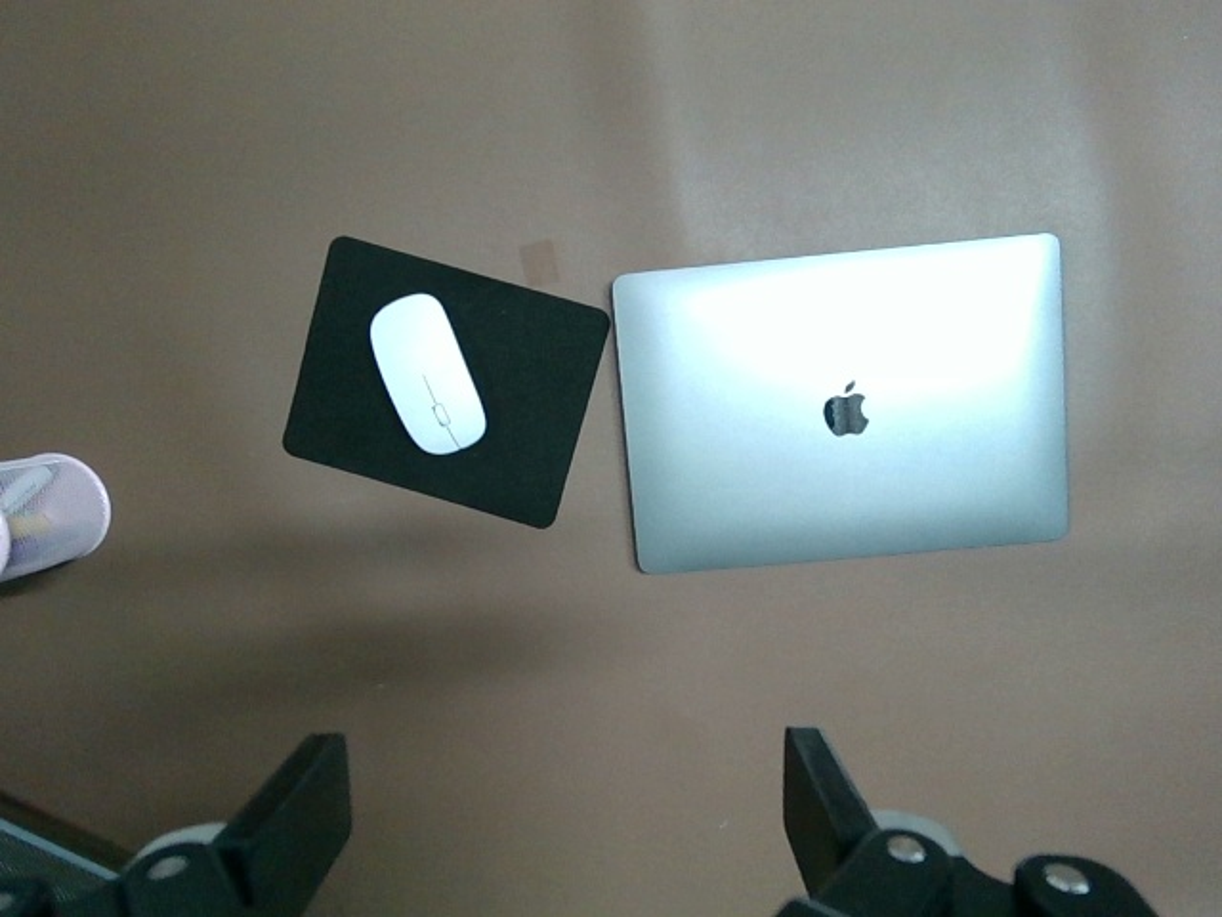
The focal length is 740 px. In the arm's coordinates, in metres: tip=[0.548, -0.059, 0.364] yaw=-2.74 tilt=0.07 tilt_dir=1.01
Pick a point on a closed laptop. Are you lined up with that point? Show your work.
Closed laptop: at (844, 404)
Where the gripper would land: (631, 488)
Error right in the image ≈ 0.149 m
Error up in the image ≈ 0.056 m
Image right, in the arm's axes = (cos(yaw), sin(yaw)) = (cos(-2.74), sin(-2.74)) = (-0.920, -0.391)
Image up, in the arm's axes = (-sin(yaw), cos(yaw)) = (0.391, -0.920)
Move = error right × image right + error up × image up = 0.149 × (-0.920, -0.391) + 0.056 × (0.391, -0.920) = (-0.115, -0.110) m
Goal = tip + move = (0.548, -0.059) + (-0.115, -0.110) = (0.433, -0.169) m
Distance to move = √((-0.115)² + (-0.110)²) = 0.159 m
Lined up (within 0.02 m)? 0.159 ≥ 0.02, so no
